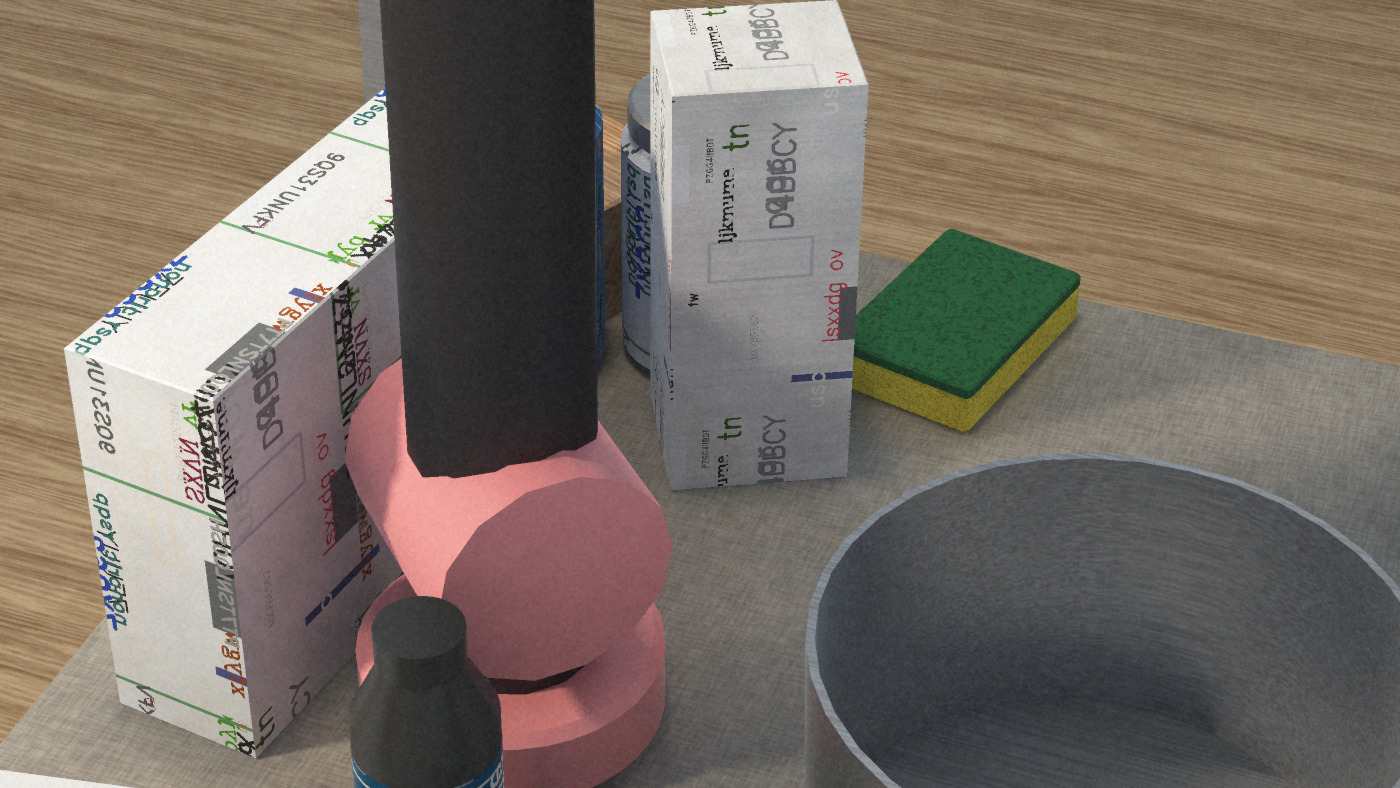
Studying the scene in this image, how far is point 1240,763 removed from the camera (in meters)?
0.987

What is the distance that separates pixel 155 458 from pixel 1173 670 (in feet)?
1.216

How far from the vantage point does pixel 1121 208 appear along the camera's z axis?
2914mm

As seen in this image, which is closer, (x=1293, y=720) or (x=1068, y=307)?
(x=1293, y=720)

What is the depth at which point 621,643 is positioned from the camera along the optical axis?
0.989 m

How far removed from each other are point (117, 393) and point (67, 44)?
235.4cm

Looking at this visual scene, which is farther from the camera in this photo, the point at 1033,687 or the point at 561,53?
the point at 1033,687

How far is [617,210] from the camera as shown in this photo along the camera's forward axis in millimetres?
1182

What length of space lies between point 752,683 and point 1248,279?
1.880m

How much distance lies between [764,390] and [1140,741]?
0.208 meters

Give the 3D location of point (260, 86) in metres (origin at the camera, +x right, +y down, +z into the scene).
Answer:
(-0.497, -0.348, 3.097)

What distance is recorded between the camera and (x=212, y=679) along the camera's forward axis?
0.975m

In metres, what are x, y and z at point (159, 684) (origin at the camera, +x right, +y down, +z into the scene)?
(-0.196, 0.105, 0.992)

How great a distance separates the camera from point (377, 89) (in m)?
2.923

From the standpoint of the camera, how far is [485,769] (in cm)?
88.5

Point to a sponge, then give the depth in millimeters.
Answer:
[960, 328], 1167 millimeters

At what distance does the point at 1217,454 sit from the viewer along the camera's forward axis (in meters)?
1.138

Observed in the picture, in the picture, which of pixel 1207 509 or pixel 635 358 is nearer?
pixel 1207 509
